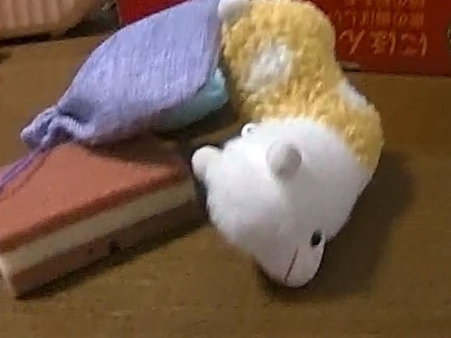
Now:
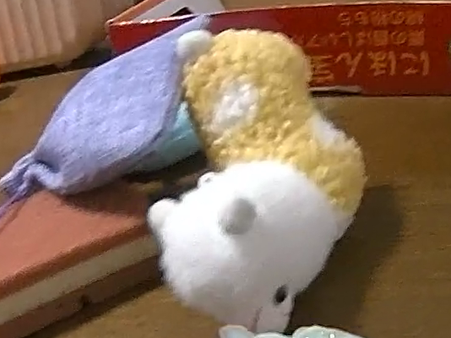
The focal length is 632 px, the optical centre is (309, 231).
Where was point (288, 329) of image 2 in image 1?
[315, 275]
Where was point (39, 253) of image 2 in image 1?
[73, 198]
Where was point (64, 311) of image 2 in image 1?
[93, 256]
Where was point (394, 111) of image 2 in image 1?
[393, 88]
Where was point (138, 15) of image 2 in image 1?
out of view
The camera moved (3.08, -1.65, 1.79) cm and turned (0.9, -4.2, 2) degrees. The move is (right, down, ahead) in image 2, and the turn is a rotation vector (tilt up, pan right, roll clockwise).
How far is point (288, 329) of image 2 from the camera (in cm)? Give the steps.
Same point in image 1: (315, 275)
Lens distortion: small
Corrected for the turn = (315, 275) rotated by (-0.9, 4.2, -2) degrees = (363, 284)
Disparity in x = 363 - 288 = 75 px
Pixels from centre = 363 - 309 = 54 px
Depth = (focal length · move right - pixels from centre · move ahead) / disparity = (632 · 3.08 - 54 · 1.79) / 75 = (1946.56 - 96.66) / 75 = 1849.9 / 75 = 24.7 cm
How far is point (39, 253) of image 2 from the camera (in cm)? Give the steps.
Same point in image 1: (73, 198)
Lens distortion: too large to triangulate
Depth ≈ 25.3 cm
